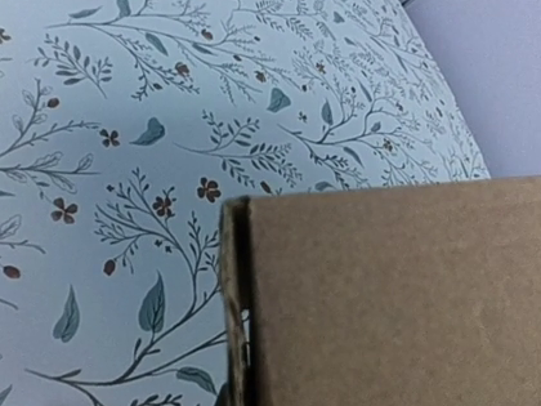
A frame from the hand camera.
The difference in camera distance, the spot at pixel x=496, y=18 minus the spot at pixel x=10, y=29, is 449mm.
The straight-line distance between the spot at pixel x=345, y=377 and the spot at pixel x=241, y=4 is 393mm.
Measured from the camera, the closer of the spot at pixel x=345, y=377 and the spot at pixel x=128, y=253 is the spot at pixel x=345, y=377.
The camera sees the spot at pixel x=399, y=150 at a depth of 459mm.
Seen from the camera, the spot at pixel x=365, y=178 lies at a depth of 389mm.
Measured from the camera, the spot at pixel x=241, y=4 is 382mm away.
